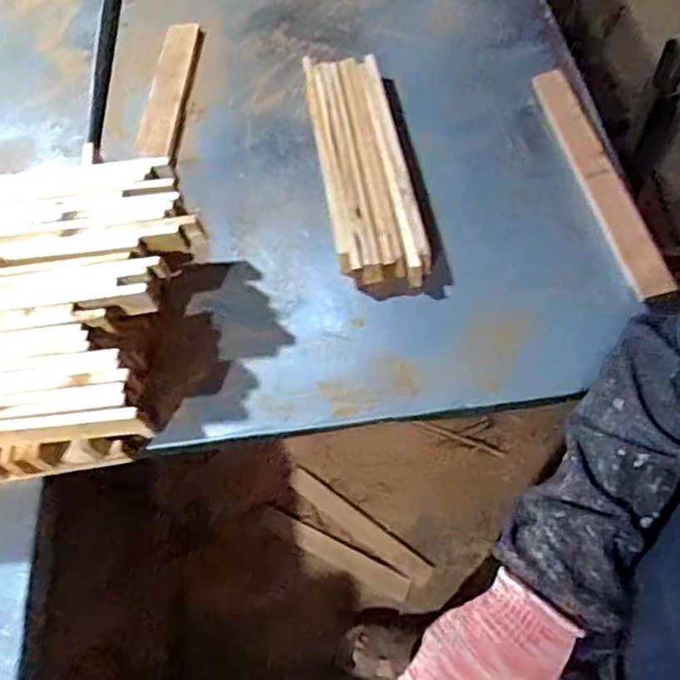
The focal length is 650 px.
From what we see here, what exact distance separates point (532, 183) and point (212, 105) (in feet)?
2.14

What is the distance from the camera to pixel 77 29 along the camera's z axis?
1388mm

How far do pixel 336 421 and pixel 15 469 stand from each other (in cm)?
41.5

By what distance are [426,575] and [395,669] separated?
21.0 cm

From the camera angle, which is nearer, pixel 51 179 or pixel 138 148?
pixel 51 179

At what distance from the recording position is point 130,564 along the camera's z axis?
1.38 meters

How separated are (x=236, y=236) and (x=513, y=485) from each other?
887mm

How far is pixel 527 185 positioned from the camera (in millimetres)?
1102

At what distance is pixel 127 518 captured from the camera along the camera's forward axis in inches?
55.22

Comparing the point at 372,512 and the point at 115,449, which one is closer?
the point at 115,449

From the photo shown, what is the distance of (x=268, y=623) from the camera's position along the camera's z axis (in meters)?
1.40

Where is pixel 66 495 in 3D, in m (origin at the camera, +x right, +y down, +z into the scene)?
(-0.577, 0.329, 1.365)

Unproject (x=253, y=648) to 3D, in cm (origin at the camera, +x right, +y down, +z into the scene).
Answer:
(-18.3, 65.8, 137.7)

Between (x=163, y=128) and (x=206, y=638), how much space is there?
103.9 centimetres

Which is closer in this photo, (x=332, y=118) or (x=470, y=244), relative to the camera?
(x=470, y=244)

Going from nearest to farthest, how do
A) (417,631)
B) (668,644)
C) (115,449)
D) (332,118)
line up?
1. (668,644)
2. (115,449)
3. (332,118)
4. (417,631)

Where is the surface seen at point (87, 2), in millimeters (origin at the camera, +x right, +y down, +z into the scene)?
(-585, -782, 1500)

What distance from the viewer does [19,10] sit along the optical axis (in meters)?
1.51

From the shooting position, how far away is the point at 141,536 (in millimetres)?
1404

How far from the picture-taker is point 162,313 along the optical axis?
0.95 meters

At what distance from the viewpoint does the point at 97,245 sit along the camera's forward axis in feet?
2.98

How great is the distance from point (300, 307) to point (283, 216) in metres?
0.20

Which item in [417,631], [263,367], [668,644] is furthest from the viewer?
[417,631]
